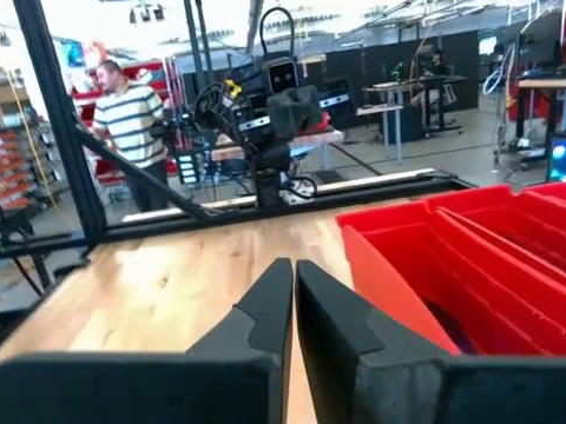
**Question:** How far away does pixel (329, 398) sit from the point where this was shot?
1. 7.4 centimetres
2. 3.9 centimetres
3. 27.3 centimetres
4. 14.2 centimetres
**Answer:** 1. 7.4 centimetres

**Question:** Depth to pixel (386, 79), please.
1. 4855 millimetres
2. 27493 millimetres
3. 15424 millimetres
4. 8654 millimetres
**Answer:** 1. 4855 millimetres

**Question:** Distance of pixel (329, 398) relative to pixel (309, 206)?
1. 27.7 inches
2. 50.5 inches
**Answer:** 1. 27.7 inches

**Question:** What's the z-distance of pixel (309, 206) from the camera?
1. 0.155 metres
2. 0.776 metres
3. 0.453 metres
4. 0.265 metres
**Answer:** 2. 0.776 metres

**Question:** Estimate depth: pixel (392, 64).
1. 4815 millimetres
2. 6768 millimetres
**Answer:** 1. 4815 millimetres

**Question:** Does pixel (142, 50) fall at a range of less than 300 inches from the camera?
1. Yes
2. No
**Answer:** 1. Yes

